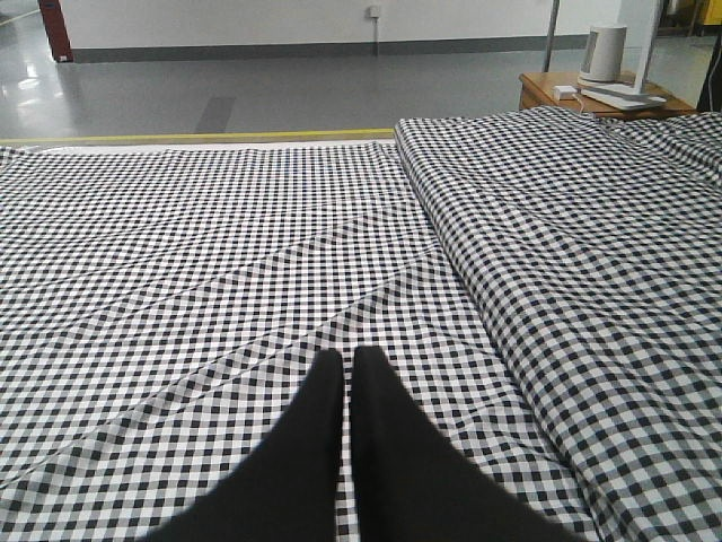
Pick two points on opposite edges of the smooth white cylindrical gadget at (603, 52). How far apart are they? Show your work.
True size ≈ 10.8 cm
Opposite edges: (587, 50), (621, 56)
Apparent size = √((621 - 587)² + (56 - 50)²) = 35 px
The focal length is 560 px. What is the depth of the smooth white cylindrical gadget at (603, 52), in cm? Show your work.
Depth = focal length · true size / apparent size = 560 · 10.8 / 35 = 172.8 cm
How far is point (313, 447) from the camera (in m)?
0.078
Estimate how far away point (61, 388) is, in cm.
71.8
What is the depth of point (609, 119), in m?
1.475
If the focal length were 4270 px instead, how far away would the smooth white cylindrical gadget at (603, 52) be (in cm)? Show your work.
Depth = focal length · true size / apparent size = 4270 · 10.8 / 35 = 1317.6 cm
